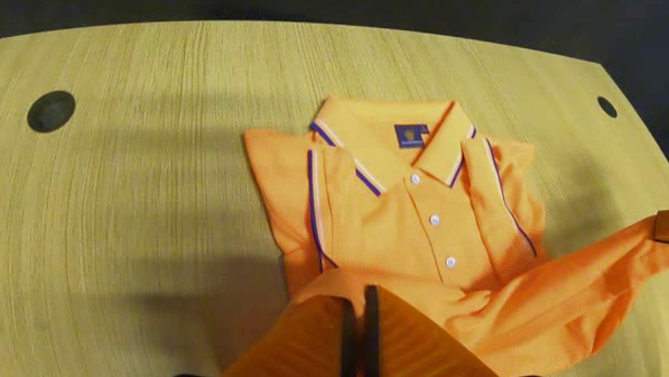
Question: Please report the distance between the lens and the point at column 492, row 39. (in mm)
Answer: 509 mm

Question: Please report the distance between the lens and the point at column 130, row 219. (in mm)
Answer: 257 mm

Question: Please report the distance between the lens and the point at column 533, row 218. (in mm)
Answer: 331 mm

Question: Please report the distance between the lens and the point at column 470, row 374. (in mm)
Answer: 86 mm

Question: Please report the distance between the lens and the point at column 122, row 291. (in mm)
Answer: 227 mm

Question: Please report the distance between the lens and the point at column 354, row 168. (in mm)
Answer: 327 mm

